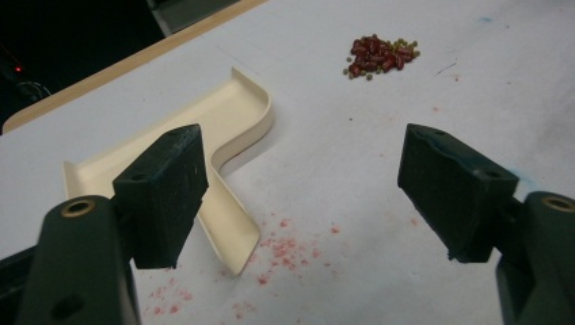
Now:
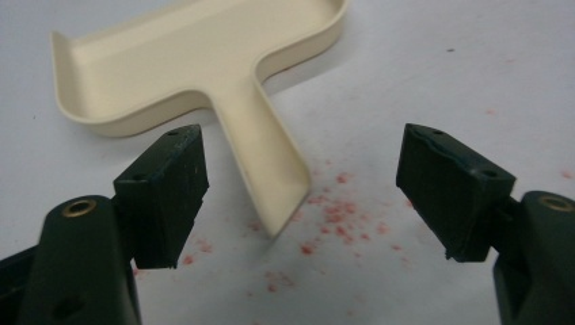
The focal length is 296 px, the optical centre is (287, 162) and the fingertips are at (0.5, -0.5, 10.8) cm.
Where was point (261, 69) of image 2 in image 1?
[216, 159]
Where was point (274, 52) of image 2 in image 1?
[224, 144]
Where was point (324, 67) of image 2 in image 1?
[264, 147]
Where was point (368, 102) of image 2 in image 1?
[297, 165]
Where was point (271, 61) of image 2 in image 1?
[224, 151]
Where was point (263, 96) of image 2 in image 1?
[219, 178]
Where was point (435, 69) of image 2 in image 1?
[342, 134]
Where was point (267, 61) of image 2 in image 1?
[220, 152]
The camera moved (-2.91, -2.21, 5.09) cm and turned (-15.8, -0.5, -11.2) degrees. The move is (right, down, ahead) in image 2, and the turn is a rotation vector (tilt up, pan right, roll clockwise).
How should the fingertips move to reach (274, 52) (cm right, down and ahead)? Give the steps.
Same point in image 1: (224, 144)
Lens distortion: small
With the camera's turn undone = (224, 144) rotated by (15.8, 0.5, 11.2) degrees = (236, 46)
Parallax in x = 236 − 274 = -38 px
Pixels from centre = 236 − 287 = -51 px
Depth = (focal length × move right − pixels from centre × move ahead) ÷ parallax = (296 × (-2.91) − (-51) × 5.09) ÷ (-38) = (-861.36 − (-259.59)) ÷ (-38) = -601.77 ÷ (-38) = 15.8 cm
Right of the camera = (x − centre x) × depth ÷ focal length = (274 − 287) × 15.8 ÷ 296 = -0.7 cm
Down from the camera = (y − centre y) × depth ÷ focal length = (52 − 162) × 15.8 ÷ 296 = -5.9 cm
Offset = (right, down, depth) − fingertips = (-0.7, -5.9, 15.8) − (0.5, -0.5, 10.8) = (-1.2, -5.4, 5.0) cm
Between the fingers? no
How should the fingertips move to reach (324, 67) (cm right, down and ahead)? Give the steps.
Same point in image 1: (264, 147)
Lens distortion: small
With the camera's turn undone = (264, 147) rotated by (15.8, 0.5, 11.2) degrees = (277, 58)
Parallax in x = 277 − 324 = -47 px
Pixels from centre = 277 − 287 = -10 px
Depth = (focal length × move right − pixels from centre × move ahead) ÷ parallax = (296 × (-2.91) − (-10) × 5.09) ÷ (-47) = (-861.36 − (-50.9)) ÷ (-47) = -810.46 ÷ (-47) = 17.2 cm
Right of the camera = (x − centre x) × depth ÷ focal length = (324 − 287) × 17.2 ÷ 296 = 2.1 cm
Down from the camera = (y − centre y) × depth ÷ focal length = (67 − 162) × 17.2 ÷ 296 = -5.5 cm
Offset = (right, down, depth) − fingertips = (2.1, -5.5, 17.2) − (0.5, -0.5, 10.8) = (1.6, -5.0, 6.4) cm
Between the fingers? no
